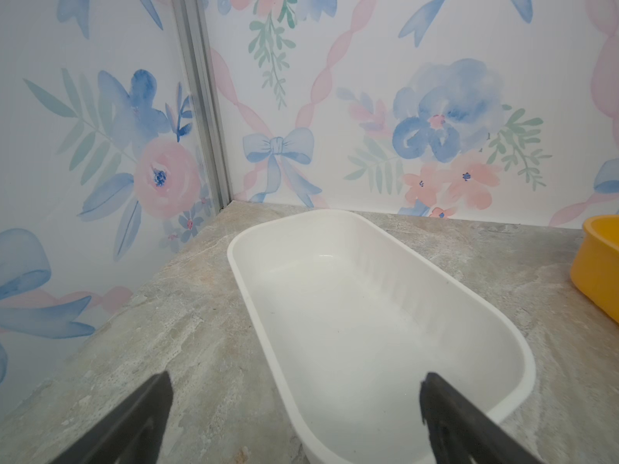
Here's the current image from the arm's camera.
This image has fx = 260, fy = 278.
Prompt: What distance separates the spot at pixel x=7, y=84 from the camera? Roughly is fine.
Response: 22 centimetres

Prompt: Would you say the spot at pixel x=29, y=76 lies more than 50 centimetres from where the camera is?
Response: no

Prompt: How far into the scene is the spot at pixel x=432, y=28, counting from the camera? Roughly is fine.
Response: 38 centimetres

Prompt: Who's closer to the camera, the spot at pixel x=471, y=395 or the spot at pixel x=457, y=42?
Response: the spot at pixel x=471, y=395

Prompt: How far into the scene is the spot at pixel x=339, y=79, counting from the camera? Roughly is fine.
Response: 43 centimetres

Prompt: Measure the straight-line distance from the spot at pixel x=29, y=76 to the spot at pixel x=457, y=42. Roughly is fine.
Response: 50 centimetres

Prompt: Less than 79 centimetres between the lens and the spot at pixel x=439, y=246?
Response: yes

